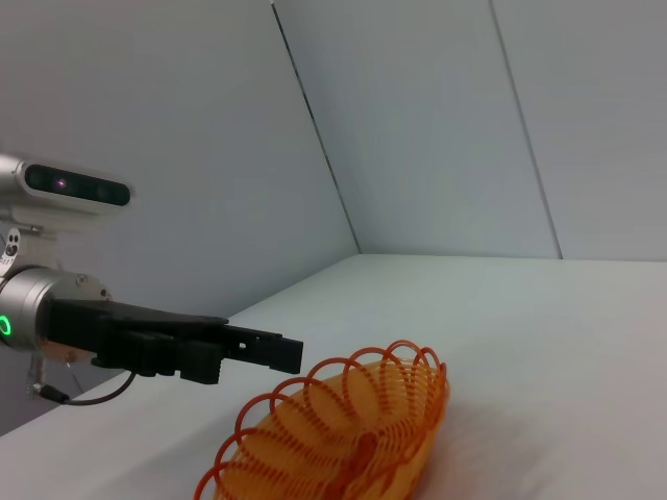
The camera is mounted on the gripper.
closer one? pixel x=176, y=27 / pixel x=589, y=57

Pixel x=589, y=57.

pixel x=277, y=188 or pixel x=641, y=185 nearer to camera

Pixel x=641, y=185.

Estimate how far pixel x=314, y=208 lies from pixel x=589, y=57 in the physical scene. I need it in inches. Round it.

20 inches.

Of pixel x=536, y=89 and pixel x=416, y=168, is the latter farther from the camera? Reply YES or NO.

YES.

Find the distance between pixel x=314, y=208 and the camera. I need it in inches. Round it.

38 inches.

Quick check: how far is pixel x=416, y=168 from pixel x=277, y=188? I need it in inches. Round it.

9 inches.

